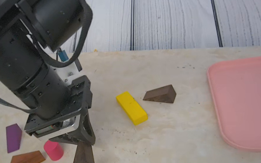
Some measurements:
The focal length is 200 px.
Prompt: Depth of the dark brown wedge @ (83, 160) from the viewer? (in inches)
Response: Around 11.1 inches.

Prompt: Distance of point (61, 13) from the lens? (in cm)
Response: Maybe 20.6 centimetres.

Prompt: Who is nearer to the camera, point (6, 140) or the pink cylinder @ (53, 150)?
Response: The closer one is the pink cylinder @ (53, 150).

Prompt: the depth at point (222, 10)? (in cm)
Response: Roughly 54.7 centimetres from the viewpoint.

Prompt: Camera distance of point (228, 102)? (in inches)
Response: That's 15.6 inches.

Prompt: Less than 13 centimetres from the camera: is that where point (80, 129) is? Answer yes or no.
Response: no

